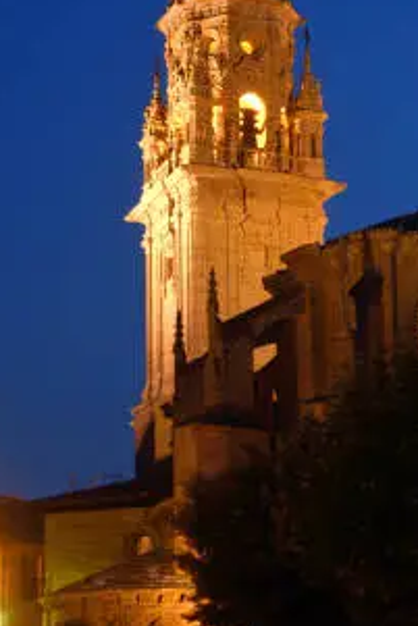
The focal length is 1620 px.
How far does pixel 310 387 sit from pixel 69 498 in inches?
684

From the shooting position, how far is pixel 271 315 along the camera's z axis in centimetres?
6392

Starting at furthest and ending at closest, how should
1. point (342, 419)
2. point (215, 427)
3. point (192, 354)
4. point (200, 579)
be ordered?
point (192, 354), point (215, 427), point (200, 579), point (342, 419)

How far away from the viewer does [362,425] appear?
1086 inches

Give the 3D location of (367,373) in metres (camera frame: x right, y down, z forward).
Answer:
(2.93, 1.12, 30.14)

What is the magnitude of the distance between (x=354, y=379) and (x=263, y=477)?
13340mm

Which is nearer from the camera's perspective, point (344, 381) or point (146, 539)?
point (344, 381)

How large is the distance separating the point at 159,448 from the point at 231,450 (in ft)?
60.1

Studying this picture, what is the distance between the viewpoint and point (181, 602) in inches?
2171

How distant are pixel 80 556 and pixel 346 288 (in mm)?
19223

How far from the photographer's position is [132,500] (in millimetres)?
70304

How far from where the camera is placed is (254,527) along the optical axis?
138 ft

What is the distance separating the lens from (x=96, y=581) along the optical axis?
185 feet

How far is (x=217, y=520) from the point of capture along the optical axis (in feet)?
143

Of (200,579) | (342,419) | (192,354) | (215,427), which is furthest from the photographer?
(192,354)

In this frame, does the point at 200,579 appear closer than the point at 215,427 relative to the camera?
Yes

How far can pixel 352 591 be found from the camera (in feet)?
91.9

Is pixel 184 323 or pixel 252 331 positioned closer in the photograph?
pixel 252 331

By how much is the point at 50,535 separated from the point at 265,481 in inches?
1203

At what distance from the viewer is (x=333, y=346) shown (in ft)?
194

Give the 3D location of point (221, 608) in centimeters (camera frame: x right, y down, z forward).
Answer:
(33, 785, 4304)

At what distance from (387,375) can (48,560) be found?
45179mm

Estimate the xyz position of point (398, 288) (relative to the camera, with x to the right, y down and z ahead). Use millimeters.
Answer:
(7011, -921, 60388)
